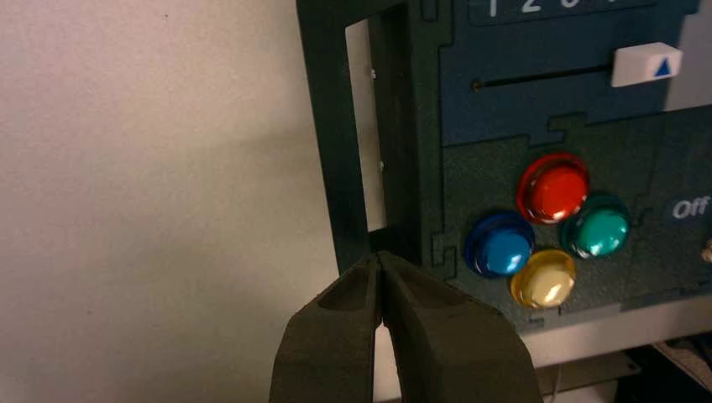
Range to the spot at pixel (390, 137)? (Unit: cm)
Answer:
About 17.9 centimetres.
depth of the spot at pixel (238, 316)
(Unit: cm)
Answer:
Estimated at 26.2 centimetres.
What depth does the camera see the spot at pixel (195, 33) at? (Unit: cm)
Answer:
About 19.7 centimetres from the camera.
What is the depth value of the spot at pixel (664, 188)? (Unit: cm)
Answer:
About 16.7 centimetres.
